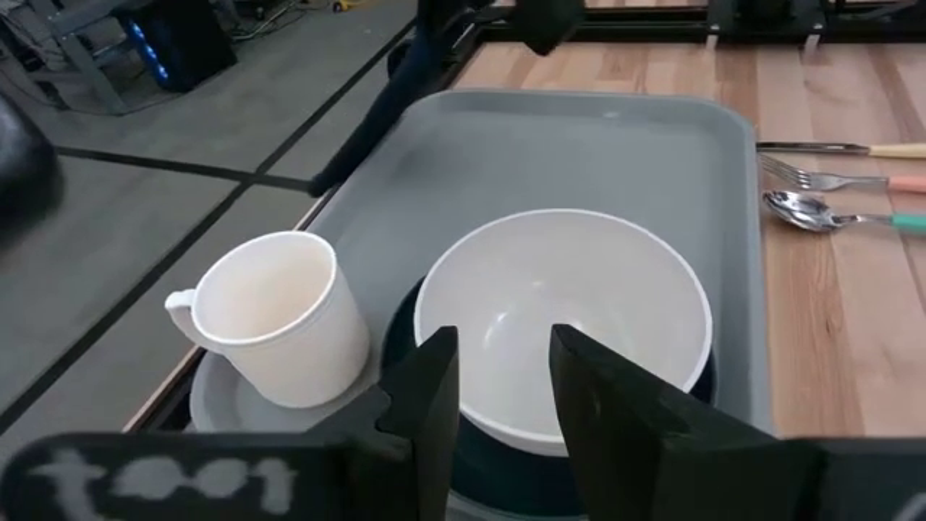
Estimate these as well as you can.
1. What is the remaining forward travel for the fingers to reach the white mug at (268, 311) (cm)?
18.5 cm
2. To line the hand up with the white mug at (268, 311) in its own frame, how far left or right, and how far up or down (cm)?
Left: 14.2 cm and down: 8.0 cm
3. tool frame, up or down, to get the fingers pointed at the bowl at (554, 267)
Down
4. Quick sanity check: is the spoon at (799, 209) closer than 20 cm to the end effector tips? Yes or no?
No
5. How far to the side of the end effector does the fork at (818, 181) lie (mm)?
Right: 287 mm
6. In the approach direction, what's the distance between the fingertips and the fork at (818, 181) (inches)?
11.7 in
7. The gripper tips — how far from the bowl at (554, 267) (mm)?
201 mm
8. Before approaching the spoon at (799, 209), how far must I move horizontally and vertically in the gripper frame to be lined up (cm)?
Right: 24.4 cm and down: 2.6 cm
